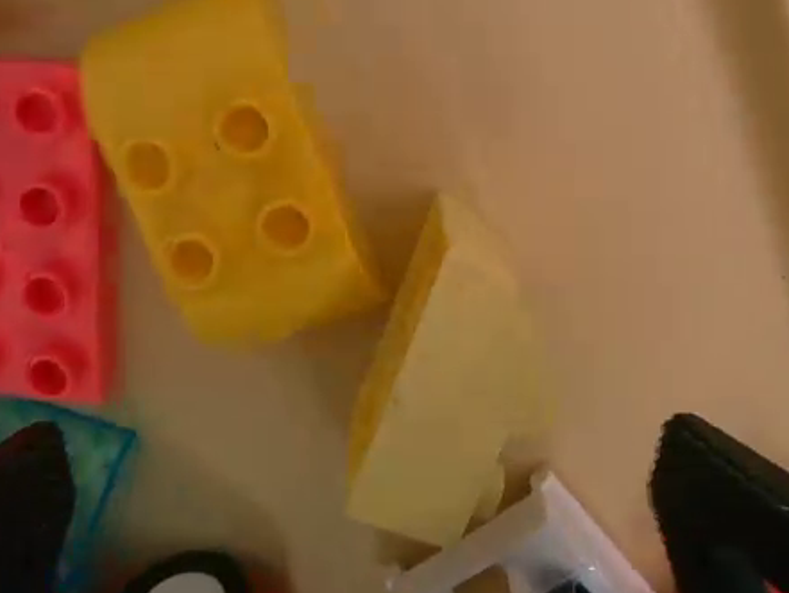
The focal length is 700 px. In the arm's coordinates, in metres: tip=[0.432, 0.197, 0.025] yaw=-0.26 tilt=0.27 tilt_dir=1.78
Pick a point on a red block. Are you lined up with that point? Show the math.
Red block: pixel (2, 237)
Spot straight below the gripper: (380, 384)
Error right in the picture: about -0.068 m
Error up in the picture: about 0.021 m
Picture right, in the arm's axes = (cos(yaw), sin(yaw)) = (cos(-0.26), sin(-0.26)) = (0.966, -0.257)
Picture up, in the arm's axes = (-sin(yaw), cos(yaw)) = (0.257, 0.966)
Move = error right * picture right + error up * picture up = -0.068 * (0.966, -0.257) + 0.021 * (0.257, 0.966) = (-0.060, 0.038) m
New position = tip + move = (0.432, 0.197) + (-0.060, 0.038) = (0.372, 0.235) m
Length of the move = sqrt((-0.060)^2 + 0.038^2) = 0.071 m
Lined up (within 0.02 m)? 0.071 >= 0.02, so no
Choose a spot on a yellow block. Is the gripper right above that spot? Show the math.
Yellow block: pixel (203, 192)
Spot straight below the gripper: (380, 384)
Error right in the picture: about -0.029 m
Error up in the picture: about 0.032 m
Picture right, in the arm's axes = (cos(yaw), sin(yaw)) = (cos(-0.26), sin(-0.26)) = (0.966, -0.257)
Picture up, in the arm's axes = (-sin(yaw), cos(yaw)) = (0.257, 0.966)
Move = error right * picture right + error up * picture up = -0.029 * (0.966, -0.257) + 0.032 * (0.257, 0.966) = (-0.020, 0.038) m
New position = tip + move = (0.432, 0.197) + (-0.020, 0.038) = (0.412, 0.235) m
Length of the move = sqrt((-0.020)^2 + 0.038^2) = 0.043 m
Lined up (within 0.02 m)? 0.043 >= 0.02, so no
